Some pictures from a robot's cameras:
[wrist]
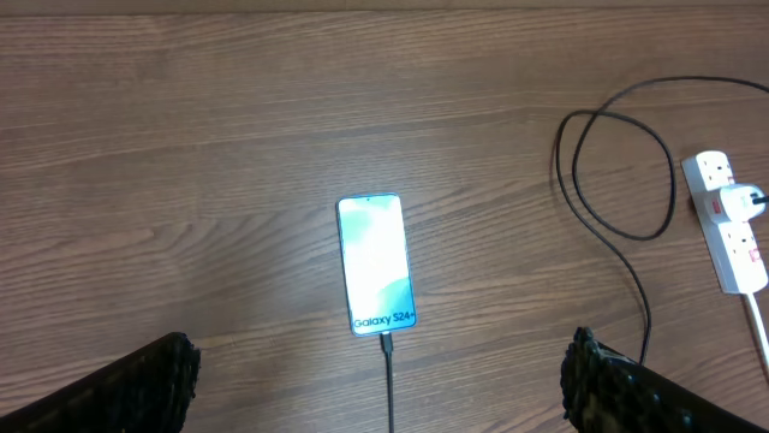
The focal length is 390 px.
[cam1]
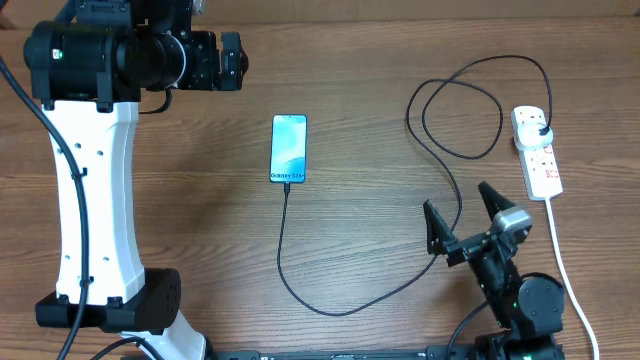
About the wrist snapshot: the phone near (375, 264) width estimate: 0.074 meters
